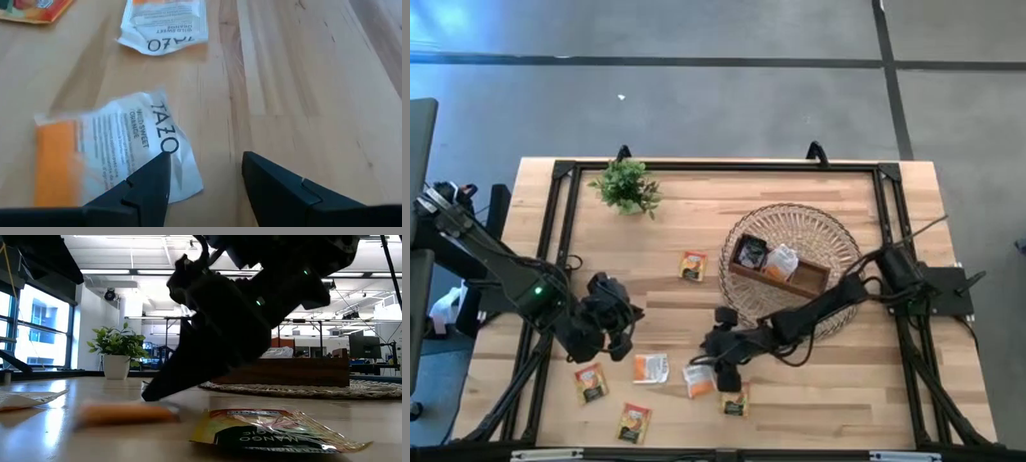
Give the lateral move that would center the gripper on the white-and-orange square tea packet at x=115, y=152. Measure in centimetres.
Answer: Left 4.9 cm
